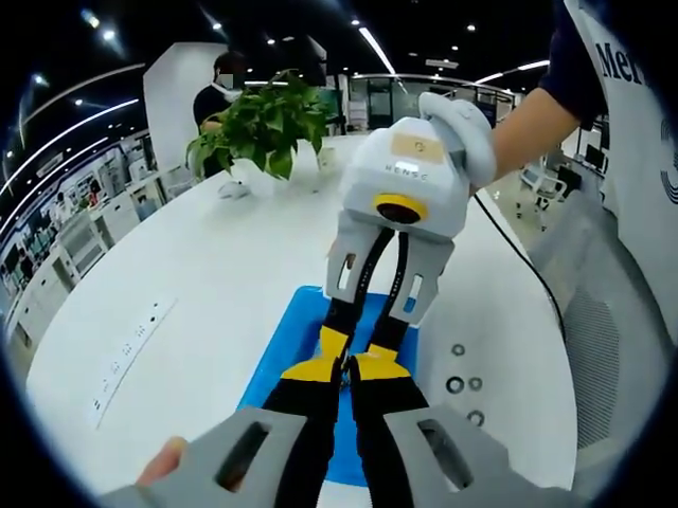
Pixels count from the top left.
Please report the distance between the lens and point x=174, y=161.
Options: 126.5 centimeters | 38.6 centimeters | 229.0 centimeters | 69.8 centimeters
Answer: 229.0 centimeters
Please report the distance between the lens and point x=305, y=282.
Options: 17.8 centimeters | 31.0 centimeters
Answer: 31.0 centimeters
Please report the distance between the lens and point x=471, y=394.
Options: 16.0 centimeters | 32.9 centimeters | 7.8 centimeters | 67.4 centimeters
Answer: 16.0 centimeters
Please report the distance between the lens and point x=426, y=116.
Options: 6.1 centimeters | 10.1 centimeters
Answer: 10.1 centimeters
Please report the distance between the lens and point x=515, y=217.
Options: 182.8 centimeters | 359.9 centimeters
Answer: 182.8 centimeters
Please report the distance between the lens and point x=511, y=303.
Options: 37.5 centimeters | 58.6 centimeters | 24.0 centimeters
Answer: 24.0 centimeters
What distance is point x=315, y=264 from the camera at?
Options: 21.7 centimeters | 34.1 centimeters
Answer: 34.1 centimeters
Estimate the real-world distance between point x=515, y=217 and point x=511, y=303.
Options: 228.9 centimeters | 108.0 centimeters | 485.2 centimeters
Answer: 228.9 centimeters
